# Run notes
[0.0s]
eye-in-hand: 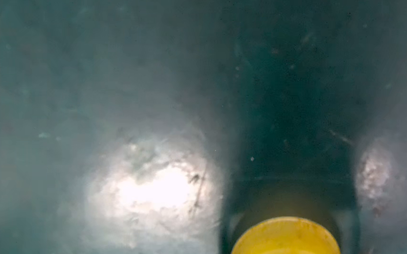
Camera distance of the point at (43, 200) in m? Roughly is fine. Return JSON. {"value_m": 0.11}
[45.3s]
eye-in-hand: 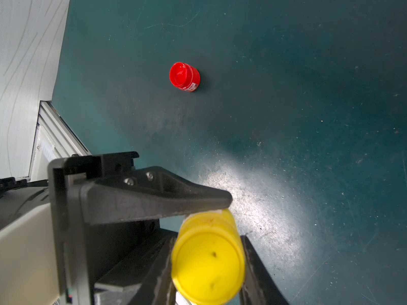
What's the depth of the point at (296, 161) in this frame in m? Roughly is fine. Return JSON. {"value_m": 0.21}
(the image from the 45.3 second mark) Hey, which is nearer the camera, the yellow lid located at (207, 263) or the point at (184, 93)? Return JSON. {"value": "yellow lid located at (207, 263)"}
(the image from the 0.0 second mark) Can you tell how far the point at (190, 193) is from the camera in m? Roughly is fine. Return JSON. {"value_m": 0.10}
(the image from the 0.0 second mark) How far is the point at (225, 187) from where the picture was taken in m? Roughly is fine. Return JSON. {"value_m": 0.10}
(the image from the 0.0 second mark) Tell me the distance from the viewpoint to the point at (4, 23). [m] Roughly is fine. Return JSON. {"value_m": 0.09}
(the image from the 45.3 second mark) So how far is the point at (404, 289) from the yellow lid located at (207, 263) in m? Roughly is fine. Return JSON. {"value_m": 0.24}
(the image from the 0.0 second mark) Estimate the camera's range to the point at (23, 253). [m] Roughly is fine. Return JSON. {"value_m": 0.12}
